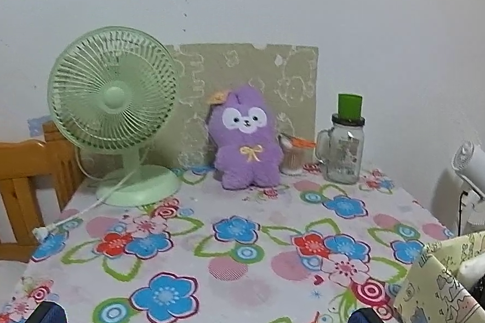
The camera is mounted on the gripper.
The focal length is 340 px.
Which side, left or right, should the arm veer to deliberately nudge the green desk fan at (113, 79)?
[A] right
[B] left
Answer: [B] left
If a tape measure were stretched from the green desk fan at (113, 79) to the purple plush toy at (241, 126), which way would it unroll in the image, left or right?
[A] right
[B] left
Answer: [A] right
